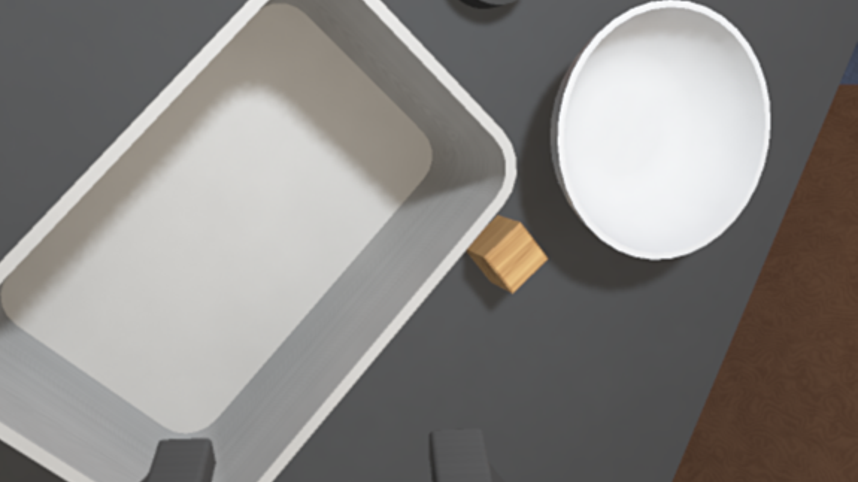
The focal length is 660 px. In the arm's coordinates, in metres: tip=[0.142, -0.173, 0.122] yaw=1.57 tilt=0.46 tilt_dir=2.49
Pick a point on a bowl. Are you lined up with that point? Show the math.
Bowl: at (661, 129)
Where the gripper would land: (226, 240)
Offset right in the image ≈ 0.241 m
Offset up in the image ≈ 0.041 m
Image right, in the arm's axes = (cos(yaw), sin(yaw)) = (cos(1.57), sin(1.57)) = (0.001, 1.000)
Image up, in the arm's axes = (-sin(yaw), cos(yaw)) = (-1.000, 0.001)
Move = offset right × image right + offset up × image up = 0.241 × (0.001, 1.000) + 0.041 × (-1.000, 0.001) = (-0.041, 0.241) m
Goal = tip + move = (0.142, -0.173) + (-0.041, 0.241) = (0.101, 0.068) m
Distance to move = √((-0.041)² + 0.241²) = 0.244 m
Lined up (within 0.02 m)? 0.244 ≥ 0.02, so no
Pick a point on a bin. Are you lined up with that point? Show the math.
Bin: at (233, 251)
Where the gripper would land: (226, 240)
Offset right in the image ≈ 0.003 m
Offset up in the image ≈ -0.006 m
Image right, in the arm's axes = (cos(yaw), sin(yaw)) = (cos(1.57), sin(1.57)) = (0.001, 1.000)
Image up, in the arm's axes = (-sin(yaw), cos(yaw)) = (-1.000, 0.001)
Move = offset right × image right + offset up × image up = 0.003 × (0.001, 1.000) + (-0.006) × (-1.000, 0.001) = (0.006, 0.003) m
Goal = tip + move = (0.142, -0.173) + (0.006, 0.003) = (0.148, -0.170) m
Distance to move = √(0.006² + 0.003²) = 0.007 m
Lined up (within 0.02 m)? 0.007 < 0.02, so yes
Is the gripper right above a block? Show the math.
Block: at (506, 252)
Where the gripper would land: (226, 240)
Offset right in the image ≈ 0.132 m
Offset up in the image ≈ -0.014 m
Image right, in the arm's axes = (cos(yaw), sin(yaw)) = (cos(1.57), sin(1.57)) = (0.001, 1.000)
Image up, in the arm's axes = (-sin(yaw), cos(yaw)) = (-1.000, 0.001)
Move = offset right × image right + offset up × image up = 0.132 × (0.001, 1.000) + (-0.014) × (-1.000, 0.001) = (0.014, 0.132) m
Goal = tip + move = (0.142, -0.173) + (0.014, 0.132) = (0.156, -0.041) m
Distance to move = √(0.014² + 0.132²) = 0.133 m
Lined up (within 0.02 m)? 0.133 ≥ 0.02, so no
